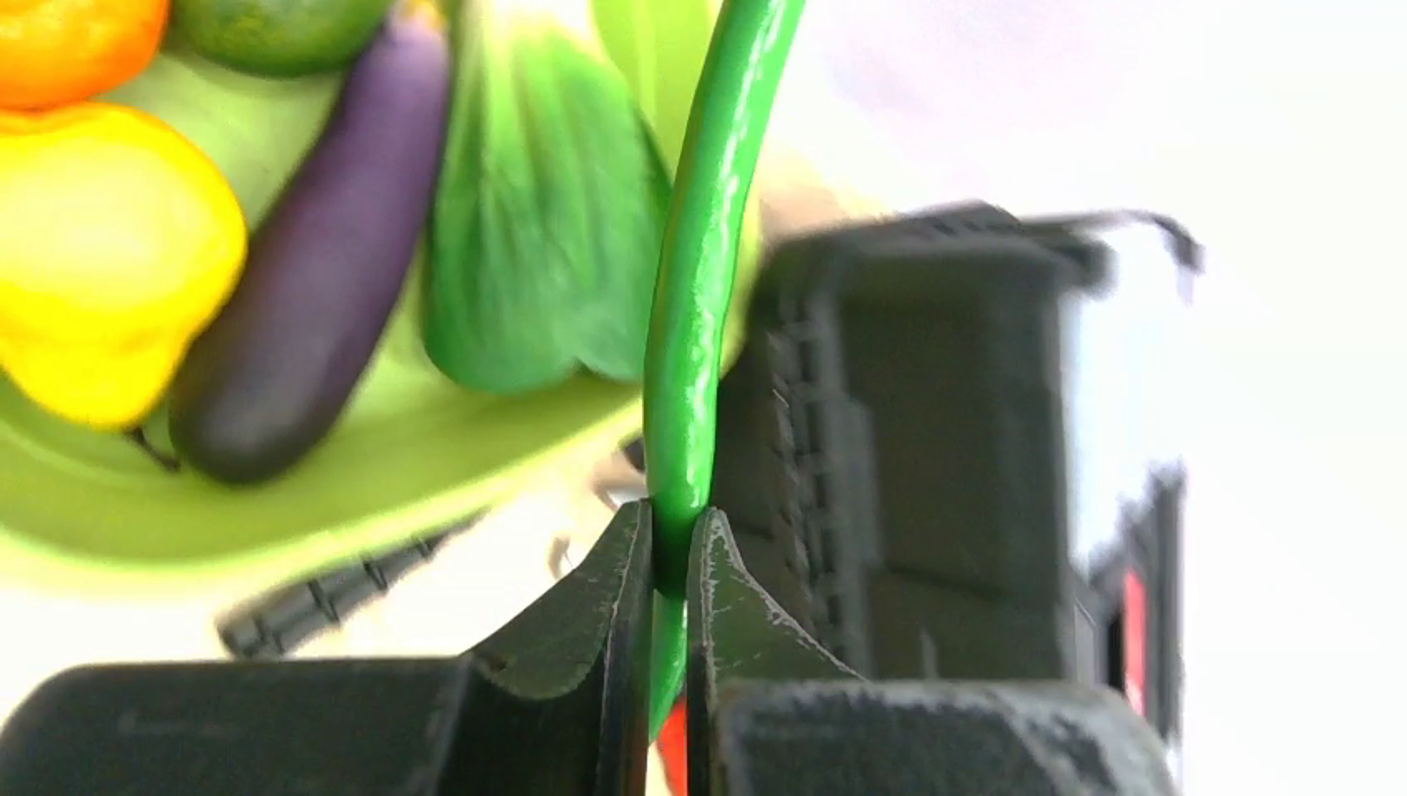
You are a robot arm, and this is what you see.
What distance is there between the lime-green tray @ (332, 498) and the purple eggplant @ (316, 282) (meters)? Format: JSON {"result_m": 0.070}
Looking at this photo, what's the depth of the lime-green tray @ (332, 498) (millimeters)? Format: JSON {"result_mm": 227}
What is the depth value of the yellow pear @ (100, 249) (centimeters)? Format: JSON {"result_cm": 17.6}
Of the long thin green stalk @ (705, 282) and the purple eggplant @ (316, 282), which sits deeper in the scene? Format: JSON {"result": "purple eggplant"}
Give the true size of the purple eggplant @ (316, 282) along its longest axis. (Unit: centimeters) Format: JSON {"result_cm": 16.5}
